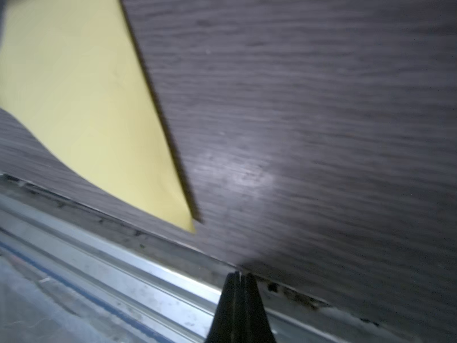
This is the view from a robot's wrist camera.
Input: Along the approach axis only, how far from the fingertips to the yellow paper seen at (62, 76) in inches?
Output: Around 1.7 in forward.
Input: You're trying to reach the yellow paper. Move left or right?
Output: From what I can see, left.
Input: To aim at the yellow paper, must I shift up or down in what my camera sees?
Output: Move the hand up.
